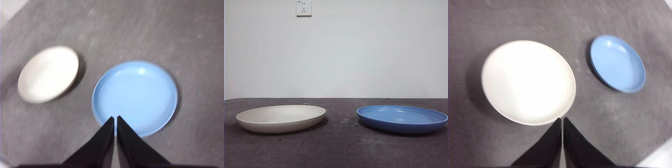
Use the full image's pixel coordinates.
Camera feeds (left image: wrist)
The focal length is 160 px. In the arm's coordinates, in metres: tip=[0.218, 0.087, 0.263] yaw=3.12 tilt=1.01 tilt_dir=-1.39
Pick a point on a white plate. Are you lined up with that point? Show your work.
White plate: pixel (48, 73)
Where the gripper would land if lowered straight down: (149, 165)
Gap right in the image ≈ -0.282 m
Gap up in the image ≈ 0.264 m
Image right, in the arm's axes = (cos(yaw), sin(yaw)) = (cos(3.12), sin(3.12)) = (-1.000, 0.022)
Image up, in the arm's axes = (-sin(yaw), cos(yaw)) = (-0.022, -1.000)
Move = gap right × image right + gap up × image up = -0.282 × (-1.000, 0.022) + 0.264 × (-0.022, -1.000) = (0.276, -0.270) m
Goal = tip + move = (0.218, 0.087) + (0.276, -0.270) = (0.494, -0.183) m
Distance to move = √(0.276² + (-0.270)²) = 0.386 m
Lined up (within 0.02 m)? 0.386 ≥ 0.02, so no
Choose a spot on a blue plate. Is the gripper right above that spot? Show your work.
Blue plate: pixel (135, 97)
Where the gripper would land if lowered straight down: (149, 165)
Gap right in the image ≈ -0.017 m
Gap up in the image ≈ 0.149 m
Image right, in the arm's axes = (cos(yaw), sin(yaw)) = (cos(3.12), sin(3.12)) = (-1.000, 0.022)
Image up, in the arm's axes = (-sin(yaw), cos(yaw)) = (-0.022, -1.000)
Move = gap right × image right + gap up × image up = -0.017 × (-1.000, 0.022) + 0.149 × (-0.022, -1.000) = (0.014, -0.149) m
Goal = tip + move = (0.218, 0.087) + (0.014, -0.149) = (0.232, -0.062) m
Distance to move = √(0.014² + (-0.149)²) = 0.150 m
Lined up (within 0.02 m)? 0.150 ≥ 0.02, so no
